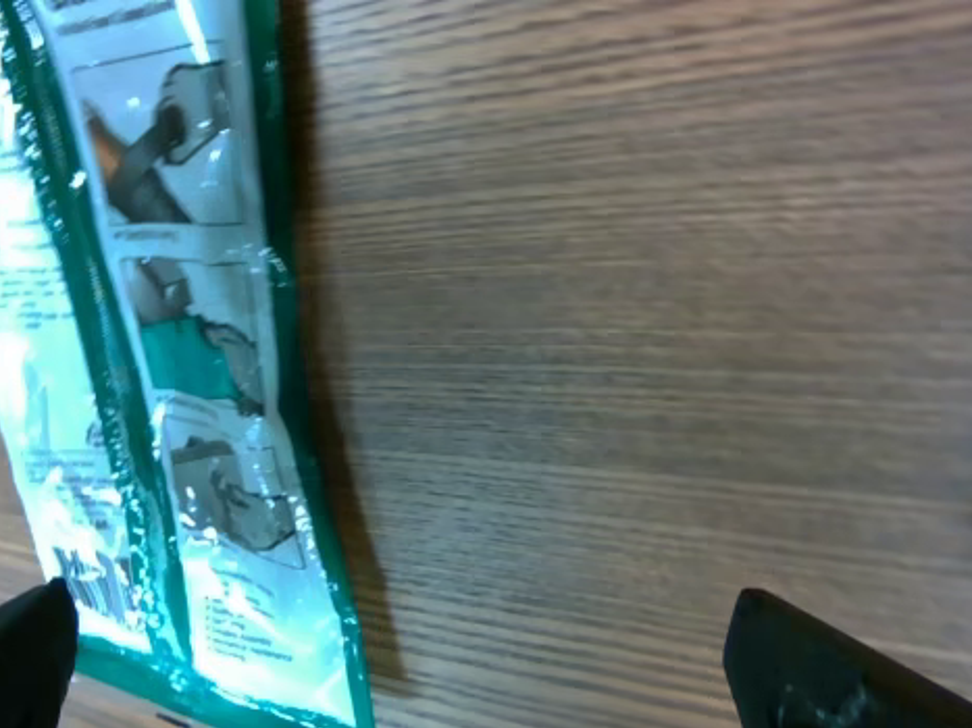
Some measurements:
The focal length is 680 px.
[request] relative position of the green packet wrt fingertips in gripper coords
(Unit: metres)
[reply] 0.077 m to the left, 0.063 m up, 0.104 m forward
